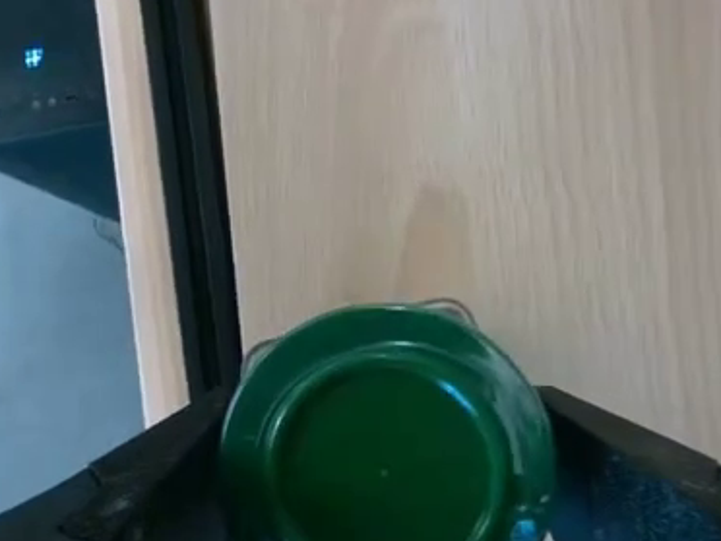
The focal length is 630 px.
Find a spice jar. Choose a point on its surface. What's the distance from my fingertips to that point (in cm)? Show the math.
Where the fingertips would meet: pixel (386, 415), depth ~ 11.0 cm
Spice jar: pixel (386, 466), depth ~ 7.5 cm
Forward = object depth - fingertip depth = 7.5 - 11.0 = -3.5 cm
Right of the fingertips ~ -0.3 cm
Down from the fingertips ~ 0.0 cm
Straight-line distance = sqrt(forward**2 + right**2 + down**2) = sqrt((-3.5)**2 + (-0.3)**2 + 0.0**2) = 3.5 cm
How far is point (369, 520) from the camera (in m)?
0.075
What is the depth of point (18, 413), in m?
1.070
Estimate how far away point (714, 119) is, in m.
0.179
